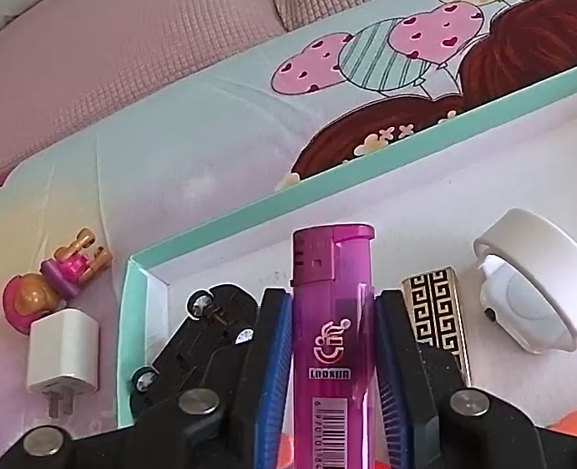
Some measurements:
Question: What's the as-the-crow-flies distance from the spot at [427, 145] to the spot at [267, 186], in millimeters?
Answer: Estimated: 99 millimeters.

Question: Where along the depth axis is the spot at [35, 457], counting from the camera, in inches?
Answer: Estimated at 2.7 inches.

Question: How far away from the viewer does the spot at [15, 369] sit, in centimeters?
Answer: Approximately 29.6 centimeters.

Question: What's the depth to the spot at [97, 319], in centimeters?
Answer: Roughly 29.0 centimeters from the viewpoint.

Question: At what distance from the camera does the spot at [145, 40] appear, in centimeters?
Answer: Somewhere near 48.5 centimeters.

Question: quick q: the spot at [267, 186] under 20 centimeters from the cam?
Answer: No.

